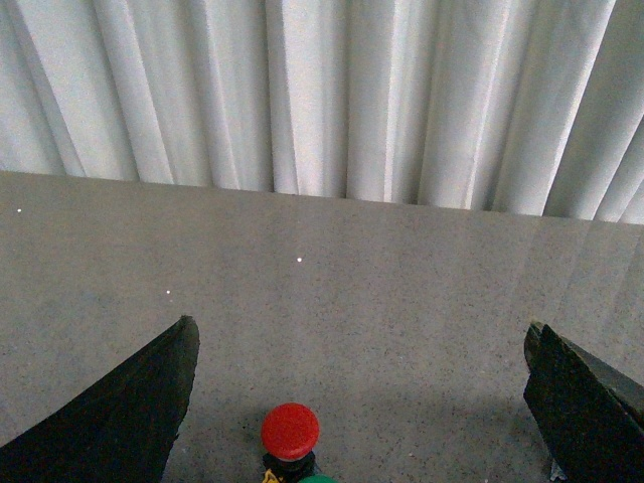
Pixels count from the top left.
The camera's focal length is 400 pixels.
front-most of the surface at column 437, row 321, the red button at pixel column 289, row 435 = red button at pixel column 289, row 435
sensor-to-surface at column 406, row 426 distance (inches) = 14
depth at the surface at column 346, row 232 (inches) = 25
